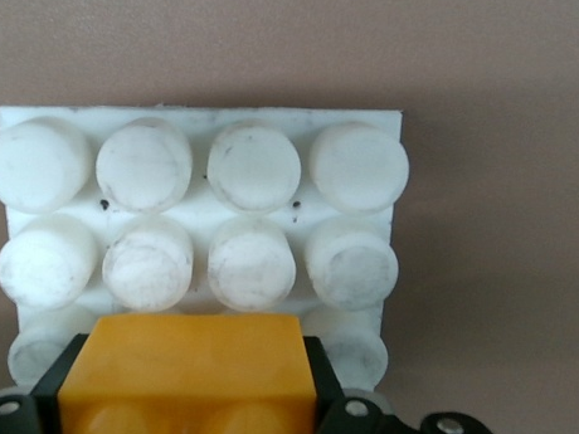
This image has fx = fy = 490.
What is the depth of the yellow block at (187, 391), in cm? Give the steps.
True span ≈ 5.8 cm
Endpoints: (59, 391), (314, 391)
Span in pixels = 314 − 59 = 255 px
Distance = focal length × true span / span in pixels = 490 × 5.8 / 255 = 11.1 cm
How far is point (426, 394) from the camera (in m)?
0.186
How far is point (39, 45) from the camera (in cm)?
14.9
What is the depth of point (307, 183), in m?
0.144
